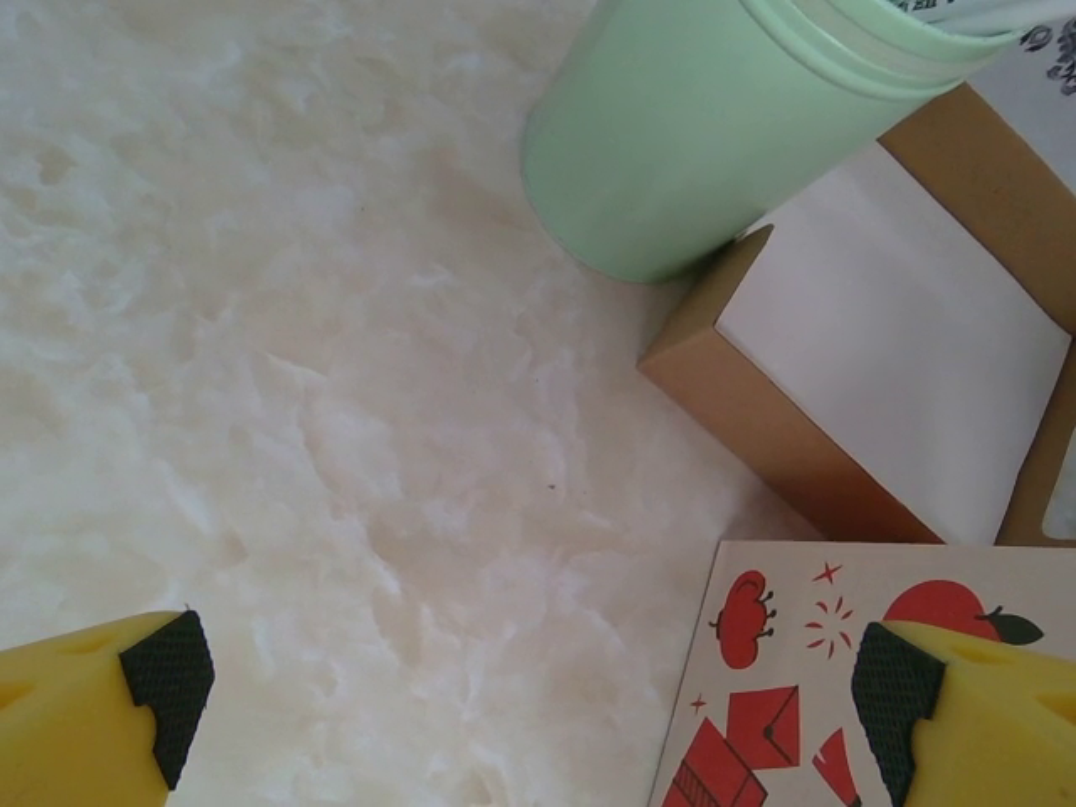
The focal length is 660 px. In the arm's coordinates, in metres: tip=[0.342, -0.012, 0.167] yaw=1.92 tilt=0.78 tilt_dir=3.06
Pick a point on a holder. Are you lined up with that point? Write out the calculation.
Holder: at (706, 137)
Going straight down, the gripper lands at: (365, 600)
Gap right in the picture ≈ 0.081 m
Gap up in the picture ≈ 0.143 m
Picture right, in the arm's axes = (cos(yaw), sin(yaw)) = (cos(1.92), sin(1.92)) = (-0.342, 0.940)
Picture up, in the arm's axes = (-sin(yaw), cos(yaw)) = (-0.940, -0.342)
Move = gap right * picture right + gap up * picture up = 0.081 * (-0.342, 0.940) + 0.143 * (-0.940, -0.342) = (-0.162, 0.027) m
New position = tip + move = (0.342, -0.012) + (-0.162, 0.027) = (0.180, 0.015) m
Length of the move = sqrt((-0.162)^2 + 0.027^2) = 0.164 m
Lined up (within 0.02 m)? 0.164 >= 0.02, so no
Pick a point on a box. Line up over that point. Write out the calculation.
Box: at (891, 372)
Going straight down, the gripper lands at: (365, 600)
Gap right in the picture ≈ 0.248 m
Gap up in the picture ≈ 0.108 m
Picture right, in the arm's axes = (cos(yaw), sin(yaw)) = (cos(1.92), sin(1.92)) = (-0.342, 0.940)
Picture up, in the arm's axes = (-sin(yaw), cos(yaw)) = (-0.940, -0.342)
Move = gap right * picture right + gap up * picture up = 0.248 * (-0.342, 0.940) + 0.108 * (-0.940, -0.342) = (-0.186, 0.196) m
New position = tip + move = (0.342, -0.012) + (-0.186, 0.196) = (0.156, 0.184) m
Length of the move = sqrt((-0.186)^2 + 0.196^2) = 0.270 m
Lined up to begin with (within 0.02 m)? 0.270 >= 0.02, so no
